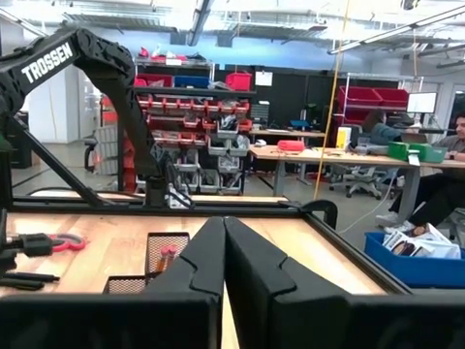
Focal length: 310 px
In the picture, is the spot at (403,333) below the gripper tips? Yes.
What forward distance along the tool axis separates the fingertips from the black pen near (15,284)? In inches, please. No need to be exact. Roughly 10 inches.
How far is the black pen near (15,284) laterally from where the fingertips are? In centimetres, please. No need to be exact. 26 centimetres left, roughly.
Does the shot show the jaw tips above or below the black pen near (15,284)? The jaw tips appear above the black pen near (15,284) in the shot.
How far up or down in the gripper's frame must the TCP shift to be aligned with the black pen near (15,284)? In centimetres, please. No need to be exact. The gripper should go 25 centimetres down.
